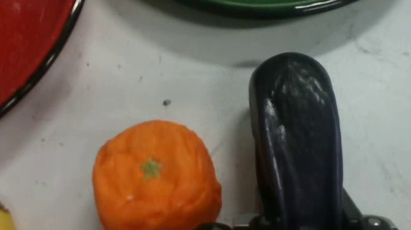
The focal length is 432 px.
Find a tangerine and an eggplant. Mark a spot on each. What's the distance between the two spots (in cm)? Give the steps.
Tangerine: pixel (155, 187), depth ≈ 18.1 cm
Eggplant: pixel (301, 160), depth ≈ 16.3 cm
Gap in the image plane ≈ 5.9 cm
Depth gap = 18.1 - 16.3 = 1.8 cm
Straight-line distance = √(gap in the image plane² + depth gap²) = √(5.9² + 1.8²) = 6.2 cm
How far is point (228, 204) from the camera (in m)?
0.227
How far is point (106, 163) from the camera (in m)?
0.185
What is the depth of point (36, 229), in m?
0.224
